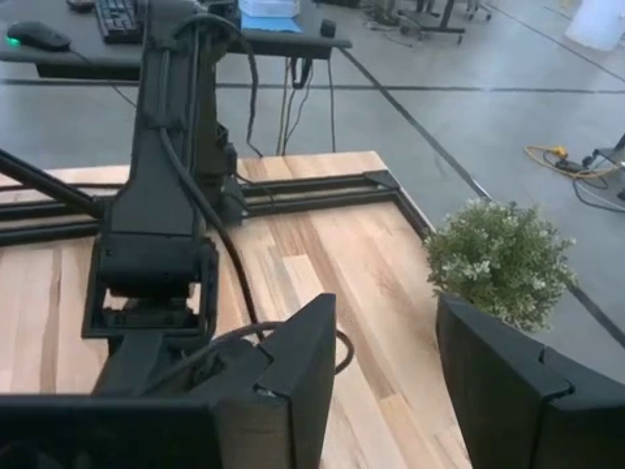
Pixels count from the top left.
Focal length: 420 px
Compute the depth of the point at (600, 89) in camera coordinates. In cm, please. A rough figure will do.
The point at (600, 89) sits about 406 centimeters away.
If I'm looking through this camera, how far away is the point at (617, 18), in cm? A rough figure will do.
419 centimeters or so.
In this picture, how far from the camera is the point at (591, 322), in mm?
Depth: 1843 millimeters.
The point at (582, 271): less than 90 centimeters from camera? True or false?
False
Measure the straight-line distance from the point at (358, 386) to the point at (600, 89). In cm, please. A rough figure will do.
Somewhere around 486 centimeters.
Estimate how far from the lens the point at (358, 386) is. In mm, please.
The depth is 549 millimeters.
